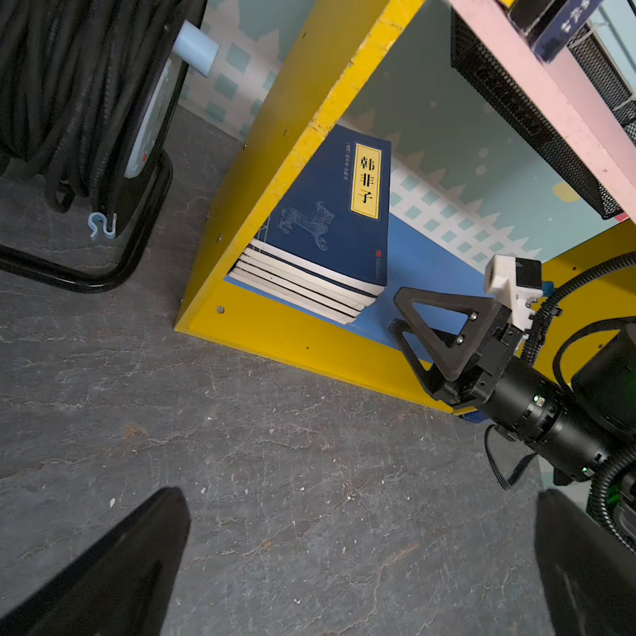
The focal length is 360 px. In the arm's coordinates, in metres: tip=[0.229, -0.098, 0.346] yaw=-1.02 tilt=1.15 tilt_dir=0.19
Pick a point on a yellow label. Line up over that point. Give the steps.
Yellow label: pixel (367, 155)
Spot straight below the gripper: (129, 532)
Gap right in the picture ≈ 0.100 m
Gap up in the picture ≈ 0.338 m
Picture right, in the arm's axes = (cos(yaw), sin(yaw)) = (cos(-1.02), sin(-1.02)) = (0.523, -0.852)
Picture up, in the arm's axes = (-sin(yaw), cos(yaw)) = (0.852, 0.523)
Move = gap right × picture right + gap up × picture up = 0.100 × (0.523, -0.852) + 0.338 × (0.852, 0.523) = (0.340, 0.092) m
Target = tip + move = (0.229, -0.098) + (0.340, 0.092) = (0.569, -0.006) m
Distance to move = √(0.340² + 0.092²) = 0.352 m
Lined up already (within 0.02 m)? 0.352 ≥ 0.02, so no
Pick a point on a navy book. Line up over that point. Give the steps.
Navy book: pixel (325, 228)
Spot straight below the gripper: (129, 532)
Gap right in the picture ≈ 0.062 m
Gap up in the picture ≈ 0.229 m
Picture right, in the arm's axes = (cos(yaw), sin(yaw)) = (cos(-1.02), sin(-1.02)) = (0.523, -0.852)
Picture up, in the arm's axes = (-sin(yaw), cos(yaw)) = (0.852, 0.523)
Move = gap right × picture right + gap up × picture up = 0.062 × (0.523, -0.852) + 0.229 × (0.852, 0.523) = (0.228, 0.067) m
Target = tip + move = (0.229, -0.098) + (0.228, 0.067) = (0.457, -0.031) m
Distance to move = √(0.228² + 0.067²) = 0.238 m
Lined up already (within 0.02 m)? 0.238 ≥ 0.02, so no
